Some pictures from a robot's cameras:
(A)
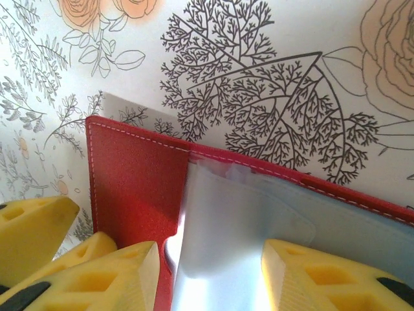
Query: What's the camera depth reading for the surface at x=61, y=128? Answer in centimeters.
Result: Roughly 16.3 centimeters.
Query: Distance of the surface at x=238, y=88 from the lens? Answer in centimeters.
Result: 8.9 centimeters from the camera.
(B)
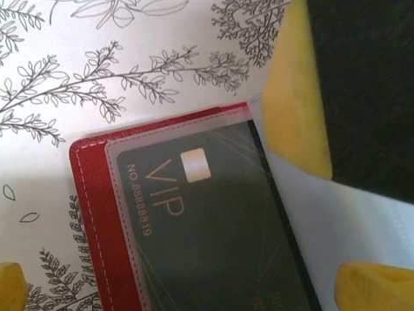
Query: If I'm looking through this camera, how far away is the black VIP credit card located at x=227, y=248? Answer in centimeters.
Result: Around 12.1 centimeters.
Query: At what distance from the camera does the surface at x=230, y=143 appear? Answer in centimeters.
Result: Somewhere near 13.1 centimeters.
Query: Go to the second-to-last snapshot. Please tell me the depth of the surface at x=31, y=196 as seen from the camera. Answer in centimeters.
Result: It's roughly 21.8 centimeters from the lens.
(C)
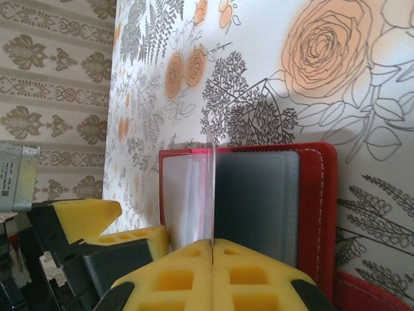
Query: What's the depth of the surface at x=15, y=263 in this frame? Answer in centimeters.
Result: Looks like 14.7 centimeters.
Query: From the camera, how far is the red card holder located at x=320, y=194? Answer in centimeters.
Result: Depth: 7.5 centimeters.
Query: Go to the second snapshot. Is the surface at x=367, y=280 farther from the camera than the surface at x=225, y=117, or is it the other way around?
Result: The surface at x=225, y=117 lies farther out.
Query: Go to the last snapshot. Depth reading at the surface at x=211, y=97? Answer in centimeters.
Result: About 15.9 centimeters.
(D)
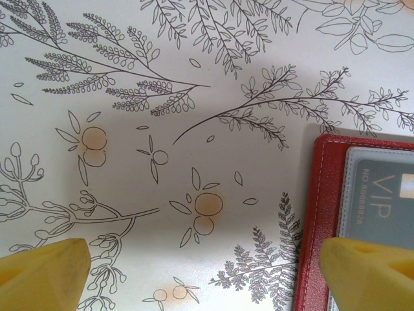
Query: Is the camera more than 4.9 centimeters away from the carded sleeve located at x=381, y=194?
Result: Yes
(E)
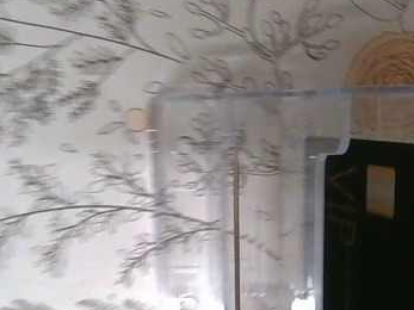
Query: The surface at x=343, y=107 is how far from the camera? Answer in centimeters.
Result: I'd say 16.8 centimeters.
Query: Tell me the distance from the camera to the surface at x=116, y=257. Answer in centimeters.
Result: 18.0 centimeters, roughly.
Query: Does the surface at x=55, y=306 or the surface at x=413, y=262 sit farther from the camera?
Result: Looks like the surface at x=55, y=306.
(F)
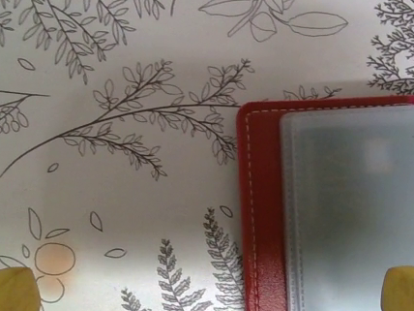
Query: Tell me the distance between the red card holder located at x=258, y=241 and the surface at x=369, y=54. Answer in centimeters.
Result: My estimate is 7.4 centimeters.
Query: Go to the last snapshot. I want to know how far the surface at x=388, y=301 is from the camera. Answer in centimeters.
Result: Looks like 9.6 centimeters.
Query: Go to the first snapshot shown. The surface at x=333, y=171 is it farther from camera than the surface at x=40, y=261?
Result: No
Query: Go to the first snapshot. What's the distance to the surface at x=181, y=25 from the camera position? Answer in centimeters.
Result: Roughly 9.6 centimeters from the viewpoint.
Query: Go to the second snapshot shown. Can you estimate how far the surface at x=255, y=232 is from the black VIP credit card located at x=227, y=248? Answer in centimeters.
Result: approx 1.2 centimeters
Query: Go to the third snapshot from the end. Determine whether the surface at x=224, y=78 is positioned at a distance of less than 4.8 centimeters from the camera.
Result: No
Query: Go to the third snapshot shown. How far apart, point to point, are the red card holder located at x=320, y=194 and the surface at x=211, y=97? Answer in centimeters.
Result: roughly 10.1 centimeters
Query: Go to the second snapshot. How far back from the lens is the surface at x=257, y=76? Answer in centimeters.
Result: Depth: 14.1 centimeters.
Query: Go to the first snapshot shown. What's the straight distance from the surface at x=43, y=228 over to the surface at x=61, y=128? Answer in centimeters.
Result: Roughly 6.2 centimeters.
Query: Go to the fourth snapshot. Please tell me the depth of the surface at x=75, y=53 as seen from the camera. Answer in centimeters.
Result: About 10.6 centimeters.
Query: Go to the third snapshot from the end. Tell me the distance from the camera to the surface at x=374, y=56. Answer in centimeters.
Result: About 11.8 centimeters from the camera.
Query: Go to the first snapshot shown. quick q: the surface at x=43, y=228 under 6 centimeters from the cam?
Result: No
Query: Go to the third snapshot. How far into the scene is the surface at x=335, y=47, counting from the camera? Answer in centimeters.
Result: Estimated at 8.7 centimeters.
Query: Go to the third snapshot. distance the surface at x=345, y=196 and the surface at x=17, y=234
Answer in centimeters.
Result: Roughly 20.4 centimeters.
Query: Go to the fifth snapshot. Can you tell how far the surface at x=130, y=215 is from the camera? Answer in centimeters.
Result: The surface at x=130, y=215 sits about 17.8 centimeters away.
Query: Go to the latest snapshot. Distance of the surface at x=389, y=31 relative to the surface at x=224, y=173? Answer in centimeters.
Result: I'd say 7.5 centimeters.
